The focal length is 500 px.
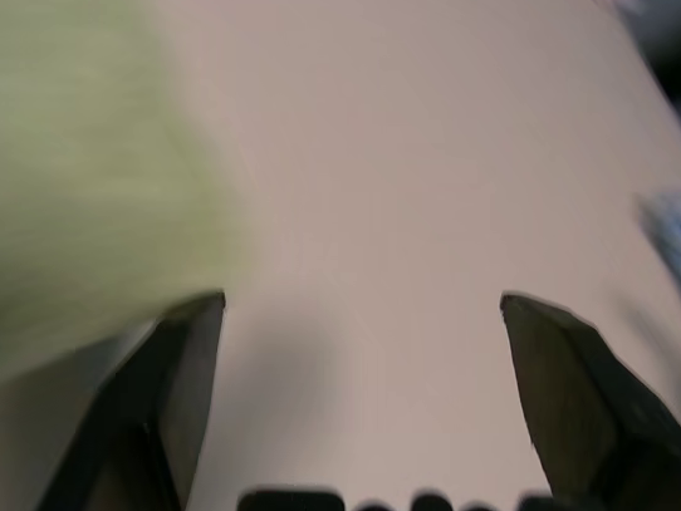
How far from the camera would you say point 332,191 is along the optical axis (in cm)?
24.2

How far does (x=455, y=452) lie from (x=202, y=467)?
0.117 meters

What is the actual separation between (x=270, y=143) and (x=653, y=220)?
1.439 feet

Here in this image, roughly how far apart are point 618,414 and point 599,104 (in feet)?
1.885

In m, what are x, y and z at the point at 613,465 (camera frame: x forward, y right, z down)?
(0.077, 0.042, 0.032)

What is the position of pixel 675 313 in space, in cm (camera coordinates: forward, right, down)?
(43.7, 28.5, 4.9)

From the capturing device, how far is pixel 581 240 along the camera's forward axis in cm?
38.3

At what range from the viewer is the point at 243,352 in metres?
0.179

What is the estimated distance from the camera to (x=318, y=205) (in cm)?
23.2

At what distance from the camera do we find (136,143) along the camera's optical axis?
18.4 centimetres

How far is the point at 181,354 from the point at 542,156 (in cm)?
38.2

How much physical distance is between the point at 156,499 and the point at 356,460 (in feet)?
0.382

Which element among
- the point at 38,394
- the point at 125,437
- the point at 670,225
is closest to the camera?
the point at 125,437

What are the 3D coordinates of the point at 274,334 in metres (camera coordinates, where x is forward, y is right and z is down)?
(0.189, -0.025, 0.030)

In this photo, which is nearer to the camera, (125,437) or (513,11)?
(125,437)

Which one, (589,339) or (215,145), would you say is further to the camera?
(215,145)

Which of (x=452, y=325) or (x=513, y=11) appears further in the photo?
(x=513, y=11)

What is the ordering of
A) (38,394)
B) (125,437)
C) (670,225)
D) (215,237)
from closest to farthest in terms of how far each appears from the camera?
(125,437) → (38,394) → (215,237) → (670,225)

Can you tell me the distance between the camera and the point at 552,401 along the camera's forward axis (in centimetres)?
9.9

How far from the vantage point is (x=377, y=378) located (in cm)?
20.9

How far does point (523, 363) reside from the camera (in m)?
0.114

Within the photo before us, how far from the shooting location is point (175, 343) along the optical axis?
94 millimetres

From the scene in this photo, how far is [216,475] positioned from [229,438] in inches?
0.46
